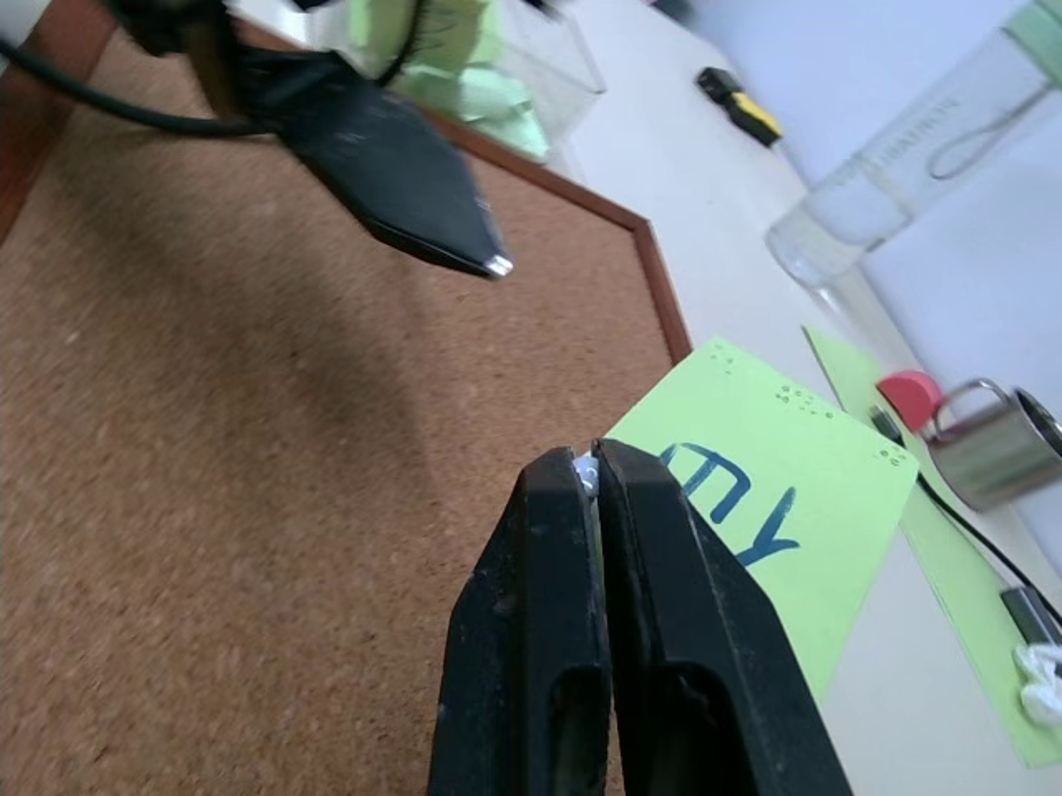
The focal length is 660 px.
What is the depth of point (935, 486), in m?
0.459
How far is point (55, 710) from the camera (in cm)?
12.2
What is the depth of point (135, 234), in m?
0.188
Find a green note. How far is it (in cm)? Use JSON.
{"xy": [802, 488], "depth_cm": 12.6}
